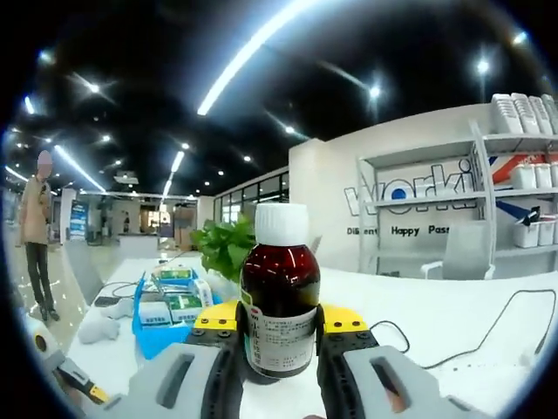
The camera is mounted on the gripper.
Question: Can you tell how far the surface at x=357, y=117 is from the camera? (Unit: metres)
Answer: 2.535 metres.

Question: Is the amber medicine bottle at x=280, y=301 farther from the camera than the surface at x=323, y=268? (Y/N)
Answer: N.

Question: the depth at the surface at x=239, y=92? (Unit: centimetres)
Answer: 208.9 centimetres.

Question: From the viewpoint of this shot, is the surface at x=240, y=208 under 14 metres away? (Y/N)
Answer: Y.

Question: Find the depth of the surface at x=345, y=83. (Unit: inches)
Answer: 72.7 inches.

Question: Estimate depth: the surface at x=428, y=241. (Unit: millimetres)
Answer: 1795 millimetres.

